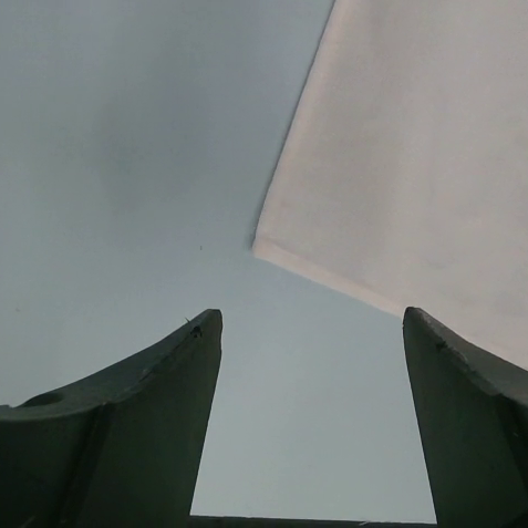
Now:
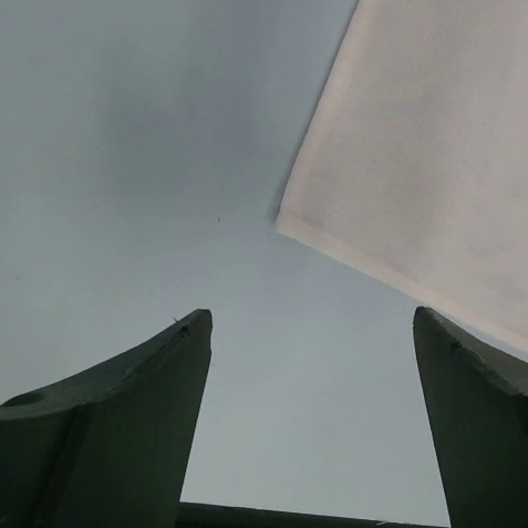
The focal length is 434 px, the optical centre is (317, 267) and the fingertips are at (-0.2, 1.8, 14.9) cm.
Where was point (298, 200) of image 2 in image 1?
[270, 228]
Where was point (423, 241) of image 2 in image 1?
[383, 258]
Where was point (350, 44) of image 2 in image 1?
[310, 93]
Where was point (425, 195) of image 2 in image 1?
[382, 218]
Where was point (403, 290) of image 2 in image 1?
[369, 302]
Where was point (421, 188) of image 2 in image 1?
[378, 212]
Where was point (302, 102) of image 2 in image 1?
[270, 144]
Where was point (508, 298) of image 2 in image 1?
[461, 305]
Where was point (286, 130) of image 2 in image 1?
[257, 168]
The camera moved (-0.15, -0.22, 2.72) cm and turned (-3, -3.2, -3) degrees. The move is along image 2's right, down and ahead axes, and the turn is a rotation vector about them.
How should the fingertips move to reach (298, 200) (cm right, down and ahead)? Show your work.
Same point in image 1: (270, 228)
Lens distortion: small
Corrected for the turn = (270, 228) rotated by (3, 3.2, 3) degrees = (297, 203)
Disparity in y = 203 - 200 = 3 px, too small to triangulate
Depth: about 20.5 cm
Right of the camera = (x - centre x) * depth / focal length = (298 - 317) * 20.5 / 434 = -0.9 cm
Down from the camera = (y - centre y) * depth / focal length = (200 - 267) * 20.5 / 434 = -3.2 cm
From the fingertips = (right, down, depth) - fingertips = (-0.9, -3.2, 20.5) - (-0.2, 1.8, 14.9) = (-0.7, -5.0, 5.6) cm
Would closing now pinch that exact spot? no
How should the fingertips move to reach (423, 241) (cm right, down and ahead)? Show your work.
Same point in image 1: (383, 258)
Lens distortion: small
Corrected for the turn = (383, 258) rotated by (3, 3.2, 3) degrees = (409, 239)
Disparity in x = 409 - 423 = -14 px
Pixels from centre = 409 - 317 = 92 px
Depth = (focal length * move right - pixels from centre * move ahead) / disparity = (434 * (-0.15) - 92 * 2.72) / (-14) = (-65.1 - 250.24) / (-14) = -315.34 / (-14) = 22.5 cm
Right of the camera = (x - centre x) * depth / focal length = (423 - 317) * 22.5 / 434 = 5.5 cm
Down from the camera = (y - centre y) * depth / focal length = (241 - 267) * 22.5 / 434 = -1.3 cm
From the fingertips = (right, down, depth) - fingertips = (5.5, -1.3, 22.5) - (-0.2, 1.8, 14.9) = (5.7, -3.1, 7.6) cm
Would closing now pinch that exact spot? no
